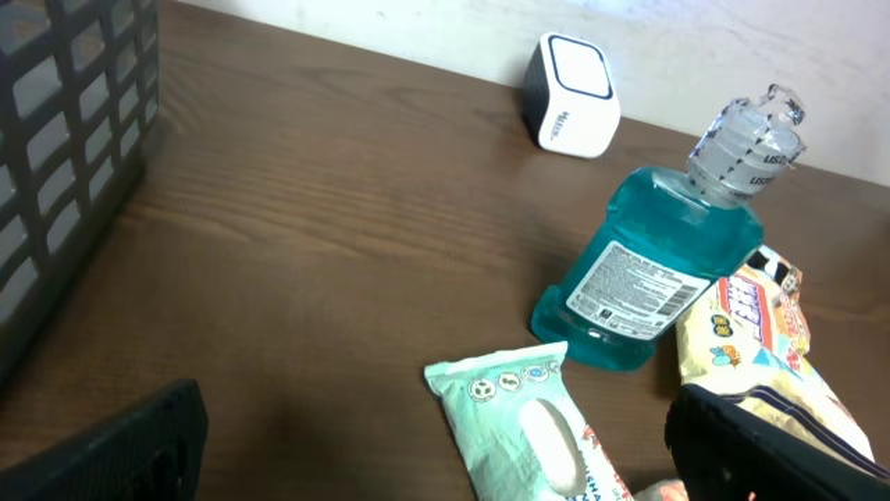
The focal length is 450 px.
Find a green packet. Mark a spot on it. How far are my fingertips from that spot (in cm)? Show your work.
Where the fingertips would meet: at (444, 410), depth ≈ 9.5 cm
Green packet: at (536, 458), depth ≈ 20.2 cm
Forward = object depth - fingertip depth = 20.2 - 9.5 = 10.7 cm
Right of the fingertips ≈ 4.0 cm
Down from the fingertips ≈ 6.0 cm
Distance = √(forward² + right² + down²) = √(10.7² + 4.0² + 6.0²) = 12.9 cm
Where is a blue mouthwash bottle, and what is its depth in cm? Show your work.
Position in the image: (677, 235)
Opposite edges: (628, 178), (727, 276)
Span in the image = √((727 - 628)² + (276 - 178)²) = 139 px
Real span ≈ 7.3 cm
Depth = focal length × real span / span in the image = 450 × 7.3 / 139 = 23.6 cm
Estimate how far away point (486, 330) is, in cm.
29.4
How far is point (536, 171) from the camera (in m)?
0.454
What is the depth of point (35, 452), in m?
0.181
